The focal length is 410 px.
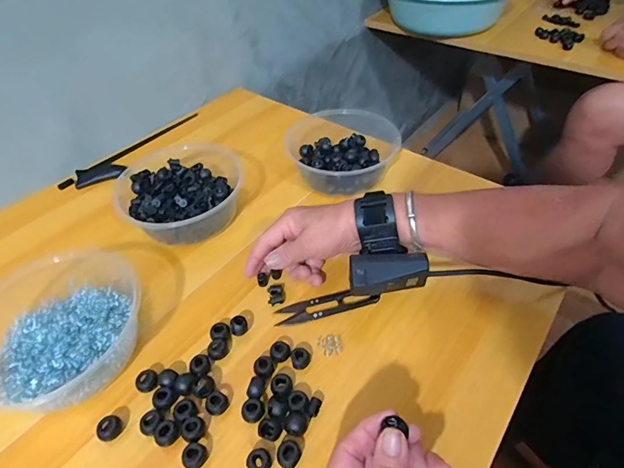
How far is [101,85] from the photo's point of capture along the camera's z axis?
21.73 inches

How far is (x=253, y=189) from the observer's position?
0.531 metres

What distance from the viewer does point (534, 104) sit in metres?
1.183

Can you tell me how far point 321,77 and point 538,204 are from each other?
2.202 feet

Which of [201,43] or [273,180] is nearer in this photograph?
[273,180]

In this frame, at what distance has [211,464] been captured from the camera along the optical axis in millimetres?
314

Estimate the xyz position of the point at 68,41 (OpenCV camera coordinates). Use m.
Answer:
(-0.305, -0.242, 0.507)

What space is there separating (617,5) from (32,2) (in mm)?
1034

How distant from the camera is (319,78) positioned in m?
0.878

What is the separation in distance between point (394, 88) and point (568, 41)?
49.3 centimetres

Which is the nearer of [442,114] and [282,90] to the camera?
[282,90]

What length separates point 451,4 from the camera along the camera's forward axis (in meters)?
0.714

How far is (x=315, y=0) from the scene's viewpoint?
746 mm

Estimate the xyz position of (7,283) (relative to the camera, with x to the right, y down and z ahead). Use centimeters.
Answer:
(-26.8, 4.3, 37.4)

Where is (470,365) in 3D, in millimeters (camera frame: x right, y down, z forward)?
(132, 109, 347)

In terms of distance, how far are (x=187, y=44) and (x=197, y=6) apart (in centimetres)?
5.6

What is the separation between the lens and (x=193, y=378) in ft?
1.128

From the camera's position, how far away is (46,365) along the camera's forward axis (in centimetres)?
34.5

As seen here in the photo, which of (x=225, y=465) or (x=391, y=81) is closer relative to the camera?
(x=225, y=465)

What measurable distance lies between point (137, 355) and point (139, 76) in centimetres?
40.6

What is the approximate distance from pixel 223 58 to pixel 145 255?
14.94 inches

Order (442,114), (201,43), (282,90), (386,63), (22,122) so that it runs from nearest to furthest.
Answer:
(22,122) → (201,43) → (282,90) → (386,63) → (442,114)

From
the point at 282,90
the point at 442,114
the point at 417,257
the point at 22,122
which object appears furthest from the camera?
the point at 442,114
